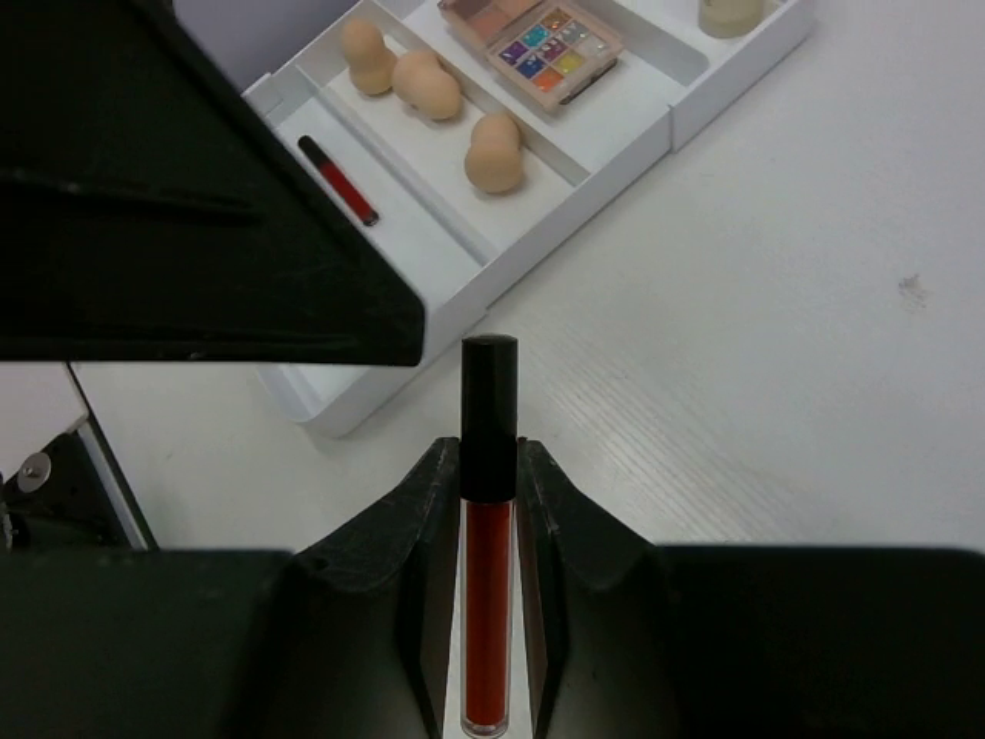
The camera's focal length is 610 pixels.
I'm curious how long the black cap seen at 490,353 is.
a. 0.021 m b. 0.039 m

b.

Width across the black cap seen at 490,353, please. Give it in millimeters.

12 mm

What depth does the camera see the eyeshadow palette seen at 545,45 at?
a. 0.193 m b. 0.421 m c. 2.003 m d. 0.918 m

b.

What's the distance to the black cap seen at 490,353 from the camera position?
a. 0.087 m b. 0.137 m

b.

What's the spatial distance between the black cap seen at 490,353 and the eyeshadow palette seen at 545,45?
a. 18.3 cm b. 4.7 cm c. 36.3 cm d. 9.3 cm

c.

